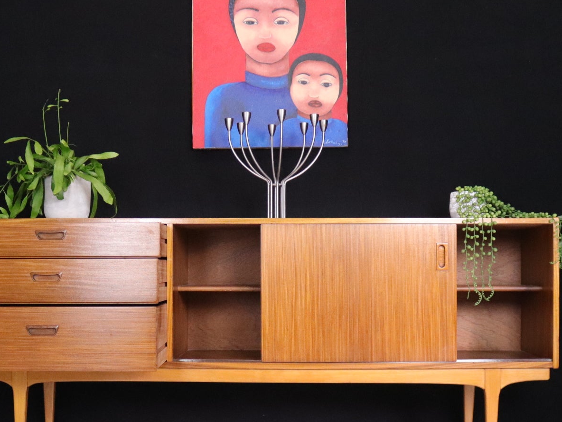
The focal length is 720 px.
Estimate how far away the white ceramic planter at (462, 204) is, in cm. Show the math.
Edges: (448, 204), (478, 204)
Physical size ~ 10.4 cm
Size in pixels = 478 - 448 = 30 px
Distance = focal length * physical size / size in pixels = 720 * 10.4 / 30 = 249.6 cm
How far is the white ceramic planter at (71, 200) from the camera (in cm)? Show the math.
Edges: (43, 197), (91, 197)
Physical size ~ 16.2 cm
Size in pixels = 91 - 43 = 48 px
Distance = focal length * physical size / size in pixels = 720 * 16.2 / 48 = 243.0 cm
